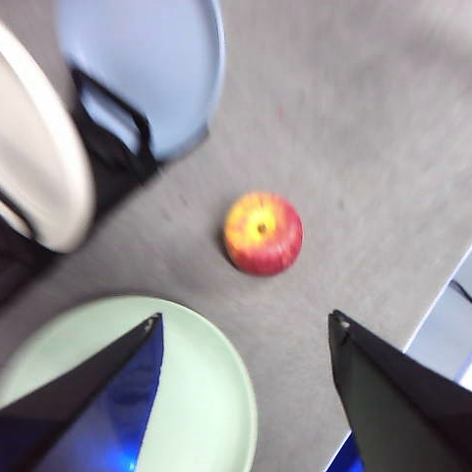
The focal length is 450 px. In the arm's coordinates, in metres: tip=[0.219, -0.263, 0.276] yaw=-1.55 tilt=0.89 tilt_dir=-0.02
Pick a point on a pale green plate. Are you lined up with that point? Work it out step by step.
Pale green plate: at (202, 430)
Where the gripper would land if lowered vertically: (231, 436)
Error right in the image ≈ -0.024 m
Error up in the image ≈ 0.004 m
Image right, in the arm's axes = (cos(yaw), sin(yaw)) = (cos(-1.55), sin(-1.55)) = (0.021, -1.000)
Image up, in the arm's axes = (-sin(yaw), cos(yaw)) = (1.000, 0.021)
Move = error right × image right + error up × image up = -0.024 × (0.021, -1.000) + 0.004 × (1.000, 0.021) = (0.003, 0.024) m
New position = tip + move = (0.219, -0.263) + (0.003, 0.024) = (0.222, -0.239) m
Distance to move = √(0.003² + 0.024²) = 0.024 m
Lined up (within 0.02 m)? 0.024 ≥ 0.02, so no
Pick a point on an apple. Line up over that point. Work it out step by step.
Apple: at (263, 223)
Where the gripper would land if lowered vertically: (231, 436)
Error right in the image ≈ 0.023 m
Error up in the image ≈ 0.160 m
Image right, in the arm's axes = (cos(yaw), sin(yaw)) = (cos(-1.55), sin(-1.55)) = (0.021, -1.000)
Image up, in the arm's axes = (-sin(yaw), cos(yaw)) = (1.000, 0.021)
Move = error right × image right + error up × image up = 0.023 × (0.021, -1.000) + 0.160 × (1.000, 0.021) = (0.160, -0.020) m
New position = tip + move = (0.219, -0.263) + (0.160, -0.020) = (0.379, -0.283) m
Distance to move = √(0.160² + (-0.020)²) = 0.161 m
Lined up already (within 0.02 m)? 0.161 ≥ 0.02, so no
